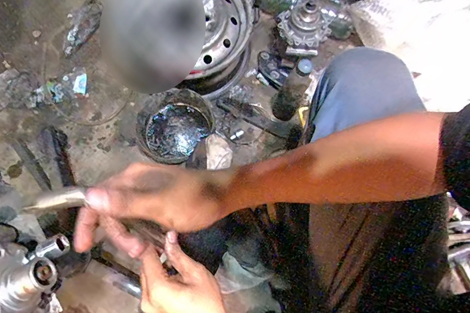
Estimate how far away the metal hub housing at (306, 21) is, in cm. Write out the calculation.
Opposite edges: (277, 24), (328, 24)
True span: about 12.9 cm
Apparent span = 328 - 277 = 51 px
Focal length: about 300 px
Depth = focal length * true span / apparent span = 300 * 12.9 / 51 = 75.9 cm
